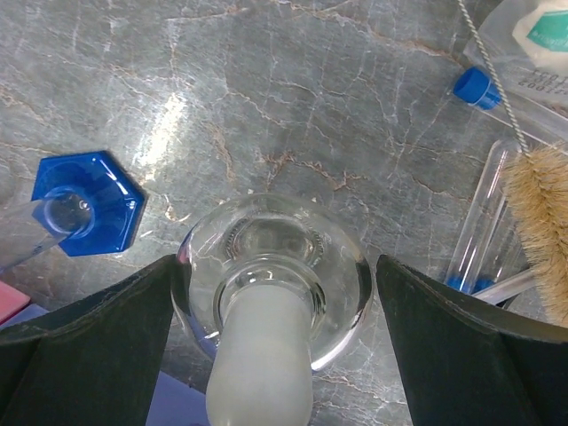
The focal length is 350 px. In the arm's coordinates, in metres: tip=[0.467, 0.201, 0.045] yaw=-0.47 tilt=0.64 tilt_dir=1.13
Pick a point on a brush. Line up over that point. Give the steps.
Brush: pixel (541, 226)
Going straight down, the gripper lands at: (277, 262)
Gap right in the image ≈ 0.108 m
Gap up in the image ≈ 0.017 m
Image right, in the arm's axes = (cos(yaw), sin(yaw)) = (cos(-0.47), sin(-0.47)) = (0.892, -0.453)
Image up, in the arm's axes = (-sin(yaw), cos(yaw)) = (0.453, 0.892)
Move = gap right · image right + gap up · image up = 0.108 · (0.892, -0.453) + 0.017 · (0.453, 0.892) = (0.104, -0.034) m
Goal = tip + move = (0.467, 0.201) + (0.104, -0.034) = (0.571, 0.167) m
Distance to move = √(0.104² + (-0.034)²) = 0.109 m
Already lined up (within 0.02 m)? 0.109 ≥ 0.02, so no
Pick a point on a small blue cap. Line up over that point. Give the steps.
Small blue cap: pixel (475, 87)
Going straight down, the gripper lands at: (277, 262)
Gap right in the image ≈ 0.083 m
Gap up in the image ≈ 0.073 m
Image right, in the arm's axes = (cos(yaw), sin(yaw)) = (cos(-0.47), sin(-0.47)) = (0.892, -0.453)
Image up, in the arm's axes = (-sin(yaw), cos(yaw)) = (0.453, 0.892)
Move = gap right · image right + gap up · image up = 0.083 · (0.892, -0.453) + 0.073 · (0.453, 0.892) = (0.107, 0.028) m
Goal = tip + move = (0.467, 0.201) + (0.107, 0.028) = (0.574, 0.229) m
Distance to move = √(0.107² + 0.028²) = 0.111 m
Already lined up (within 0.02 m)? 0.111 ≥ 0.02, so no
